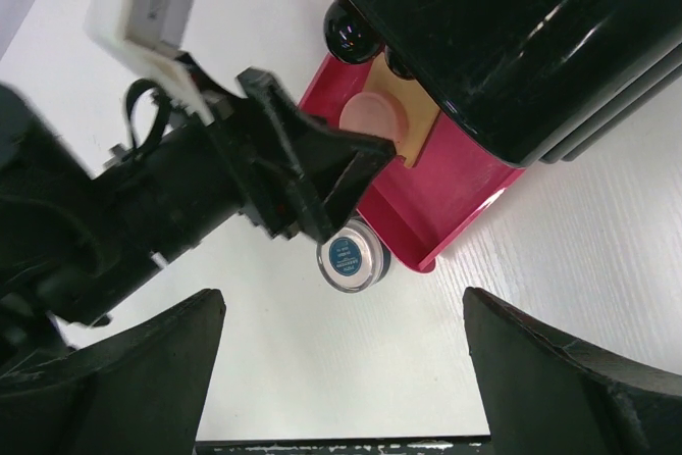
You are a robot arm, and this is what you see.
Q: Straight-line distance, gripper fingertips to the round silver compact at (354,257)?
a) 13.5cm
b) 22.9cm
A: b
